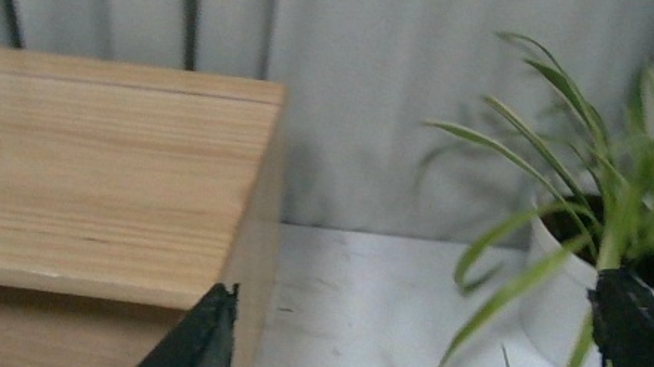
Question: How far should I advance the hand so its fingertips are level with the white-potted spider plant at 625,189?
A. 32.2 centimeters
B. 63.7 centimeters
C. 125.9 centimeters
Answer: A

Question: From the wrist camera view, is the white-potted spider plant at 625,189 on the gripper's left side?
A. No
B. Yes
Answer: A

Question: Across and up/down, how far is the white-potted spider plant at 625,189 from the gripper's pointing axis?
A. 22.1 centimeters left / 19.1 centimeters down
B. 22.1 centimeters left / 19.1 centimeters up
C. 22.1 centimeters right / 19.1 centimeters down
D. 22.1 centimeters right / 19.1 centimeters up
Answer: C

